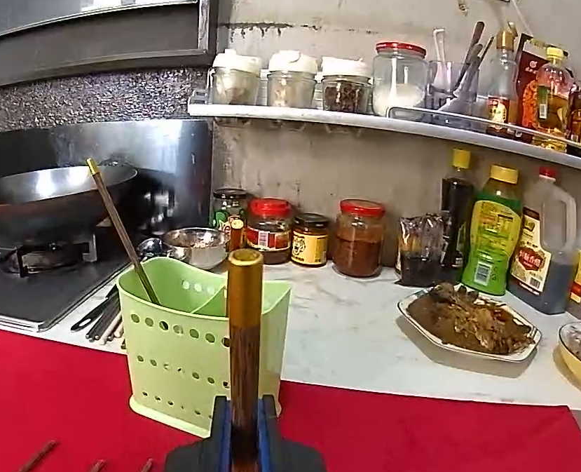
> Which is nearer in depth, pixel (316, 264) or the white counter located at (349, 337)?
The white counter located at (349, 337) is closer to the camera.
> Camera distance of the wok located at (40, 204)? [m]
Its depth is about 0.556 m.
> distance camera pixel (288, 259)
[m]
0.830 m or so.
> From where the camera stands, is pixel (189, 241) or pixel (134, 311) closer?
Should be pixel (134, 311).
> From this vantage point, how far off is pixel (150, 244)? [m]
Somewhere near 0.796 m.
